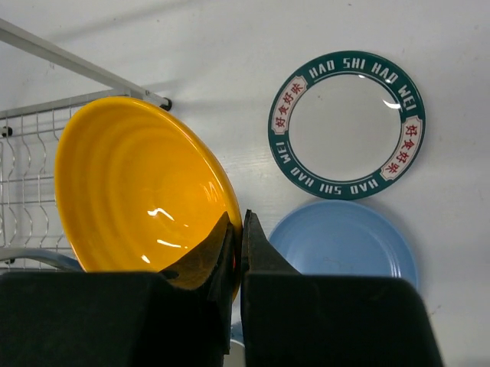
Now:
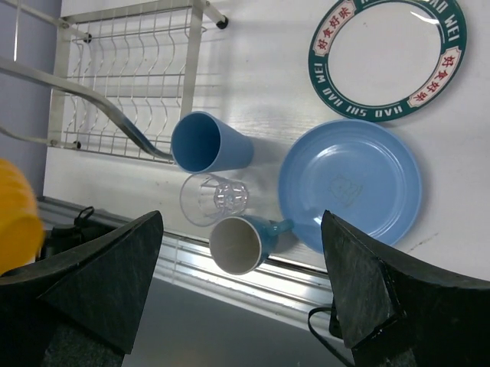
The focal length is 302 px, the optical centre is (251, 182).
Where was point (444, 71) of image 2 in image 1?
[410, 140]
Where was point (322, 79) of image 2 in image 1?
[287, 159]
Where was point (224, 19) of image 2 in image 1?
[167, 102]
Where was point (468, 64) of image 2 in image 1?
[430, 131]
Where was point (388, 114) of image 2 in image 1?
[364, 189]
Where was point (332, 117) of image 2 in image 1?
[305, 197]
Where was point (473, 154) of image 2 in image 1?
[456, 219]
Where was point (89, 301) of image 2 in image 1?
on the gripper
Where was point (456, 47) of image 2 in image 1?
[416, 116]
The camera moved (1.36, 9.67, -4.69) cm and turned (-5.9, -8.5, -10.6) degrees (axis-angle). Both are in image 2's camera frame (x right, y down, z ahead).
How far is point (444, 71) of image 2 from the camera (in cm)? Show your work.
Match in image 1: (410, 140)
Lens distortion: small
With the camera's turn undone = (410, 140) rotated by (5.9, 8.5, 10.6) degrees = (484, 140)
Disparity in y = 140 - 71 = 69 px
Pixels from centre = 140 - 182 = -42 px
Depth = (focal length * move down - pixels from centre * move ahead) / disparity = (302 * 9.67 - (-42) * (-4.69)) / 69 = (2920.34 - 196.98) / 69 = 2723.36 / 69 = 39.5 cm
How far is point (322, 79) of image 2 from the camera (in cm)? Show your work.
Match in image 1: (287, 159)
Lens distortion: small
With the camera's turn undone = (287, 159) rotated by (5.9, 8.5, 10.6) degrees = (341, 138)
Disparity in y = 138 - 79 = 59 px
Pixels from centre = 138 - 182 = -44 px
Depth = (focal length * move down - pixels from centre * move ahead) / disparity = (302 * 9.67 - (-44) * (-4.69)) / 59 = (2920.34 - 206.36) / 59 = 2713.98 / 59 = 46.0 cm
